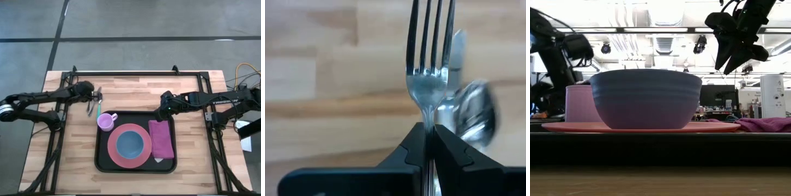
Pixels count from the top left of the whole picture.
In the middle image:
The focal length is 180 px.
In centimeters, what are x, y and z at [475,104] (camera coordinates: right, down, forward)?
(7.2, 0.6, 15.2)

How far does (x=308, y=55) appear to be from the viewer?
159 mm

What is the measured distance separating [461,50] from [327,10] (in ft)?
0.429

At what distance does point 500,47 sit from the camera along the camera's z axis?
0.172m

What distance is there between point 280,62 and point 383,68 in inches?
3.32

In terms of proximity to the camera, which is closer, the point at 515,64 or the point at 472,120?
the point at 472,120

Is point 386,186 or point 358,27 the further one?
point 358,27

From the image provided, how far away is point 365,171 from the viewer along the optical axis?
1.39 inches

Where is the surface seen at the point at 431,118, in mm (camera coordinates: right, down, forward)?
(21, 12, 102)

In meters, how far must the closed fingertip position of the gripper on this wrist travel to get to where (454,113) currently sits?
0.053

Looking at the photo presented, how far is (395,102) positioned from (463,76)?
7.0 cm

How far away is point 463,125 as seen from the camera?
0.483ft

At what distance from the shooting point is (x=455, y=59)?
0.541ft

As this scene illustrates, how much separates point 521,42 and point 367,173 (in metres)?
0.211

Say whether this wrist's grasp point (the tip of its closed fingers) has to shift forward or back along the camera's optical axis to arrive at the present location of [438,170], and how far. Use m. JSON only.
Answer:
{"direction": "back", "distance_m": 0.027}

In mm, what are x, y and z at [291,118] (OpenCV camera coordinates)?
(-82, 16, 147)

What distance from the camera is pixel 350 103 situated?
6.00 inches

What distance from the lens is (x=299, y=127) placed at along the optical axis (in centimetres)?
14.6

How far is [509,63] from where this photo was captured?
0.554 ft

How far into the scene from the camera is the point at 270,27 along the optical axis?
0.529 ft

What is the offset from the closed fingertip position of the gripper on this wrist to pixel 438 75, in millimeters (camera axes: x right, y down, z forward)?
(7, -35, 3)

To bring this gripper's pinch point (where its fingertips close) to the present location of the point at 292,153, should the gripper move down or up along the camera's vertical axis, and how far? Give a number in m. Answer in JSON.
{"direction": "down", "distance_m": 0.023}

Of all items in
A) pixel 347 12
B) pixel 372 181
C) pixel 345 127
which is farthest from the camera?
pixel 347 12

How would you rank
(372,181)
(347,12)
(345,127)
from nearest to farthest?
1. (372,181)
2. (345,127)
3. (347,12)

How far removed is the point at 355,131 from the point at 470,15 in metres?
0.161

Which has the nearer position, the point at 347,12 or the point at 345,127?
the point at 345,127

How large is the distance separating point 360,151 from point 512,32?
0.633 feet
